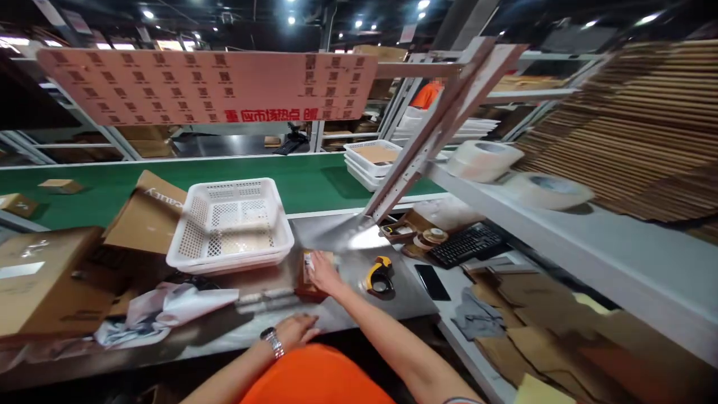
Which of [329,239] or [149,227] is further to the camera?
[329,239]

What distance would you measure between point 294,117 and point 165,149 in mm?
1794

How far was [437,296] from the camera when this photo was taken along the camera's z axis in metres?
0.914

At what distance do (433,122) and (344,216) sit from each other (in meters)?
0.735

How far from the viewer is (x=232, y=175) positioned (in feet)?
3.529

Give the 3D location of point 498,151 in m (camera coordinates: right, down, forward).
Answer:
(0.511, -0.265, 0.929)

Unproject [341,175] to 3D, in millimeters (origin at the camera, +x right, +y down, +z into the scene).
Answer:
(-158, -315, 1633)

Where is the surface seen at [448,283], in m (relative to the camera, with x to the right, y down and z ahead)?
(0.373, 0.487, 0.999)

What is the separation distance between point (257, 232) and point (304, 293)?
13.41 inches

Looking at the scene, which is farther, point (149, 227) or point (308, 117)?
point (308, 117)

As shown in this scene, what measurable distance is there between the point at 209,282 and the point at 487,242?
7.207 ft

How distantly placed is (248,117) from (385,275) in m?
0.963

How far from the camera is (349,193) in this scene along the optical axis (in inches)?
56.62

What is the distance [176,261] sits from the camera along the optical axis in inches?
13.63

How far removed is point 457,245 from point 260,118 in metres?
1.997

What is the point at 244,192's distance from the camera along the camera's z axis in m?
0.715

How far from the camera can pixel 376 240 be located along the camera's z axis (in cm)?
106.4

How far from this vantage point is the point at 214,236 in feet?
1.744

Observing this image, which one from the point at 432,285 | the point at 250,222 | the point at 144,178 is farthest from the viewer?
the point at 432,285

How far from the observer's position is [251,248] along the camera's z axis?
546 mm

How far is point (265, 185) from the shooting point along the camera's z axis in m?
0.747

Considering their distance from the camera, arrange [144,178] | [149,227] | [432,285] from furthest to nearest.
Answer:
1. [432,285]
2. [144,178]
3. [149,227]
